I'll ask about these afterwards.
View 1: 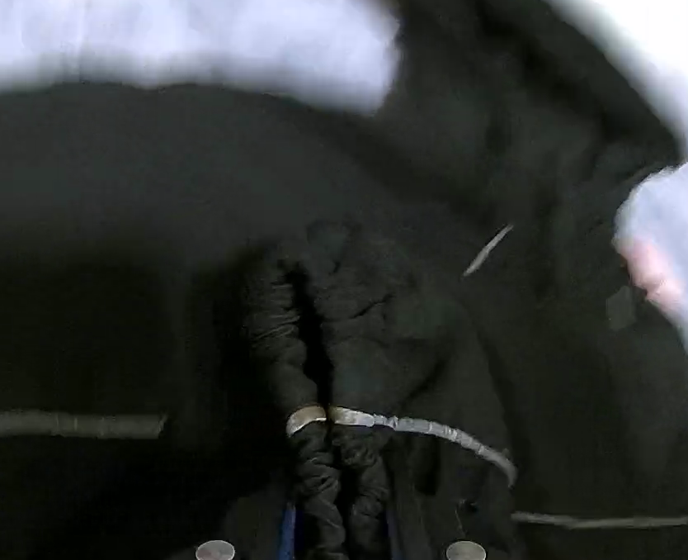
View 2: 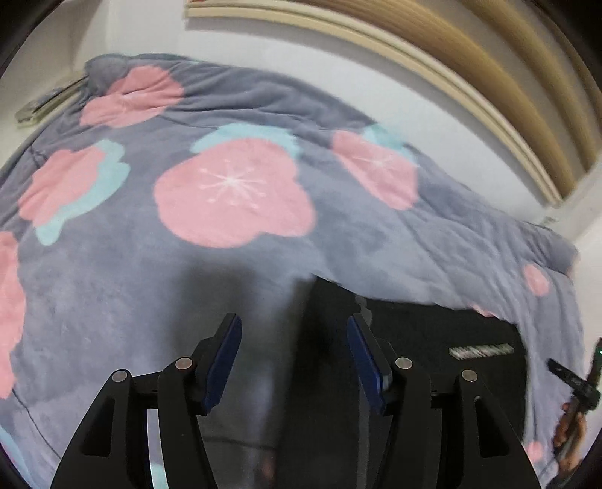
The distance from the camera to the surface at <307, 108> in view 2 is 43.3 cm.
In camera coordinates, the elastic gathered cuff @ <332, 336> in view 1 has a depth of 12.4 cm.
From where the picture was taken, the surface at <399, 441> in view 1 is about 11.6 cm away.
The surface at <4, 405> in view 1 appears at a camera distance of 10.8 cm.
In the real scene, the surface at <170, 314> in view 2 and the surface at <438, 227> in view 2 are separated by 50.3 cm, point to point.
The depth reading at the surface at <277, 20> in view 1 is 22.9 cm.
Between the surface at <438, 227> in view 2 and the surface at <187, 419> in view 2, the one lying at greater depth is the surface at <438, 227> in view 2.
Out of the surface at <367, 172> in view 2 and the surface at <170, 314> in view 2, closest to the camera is the surface at <170, 314> in view 2.
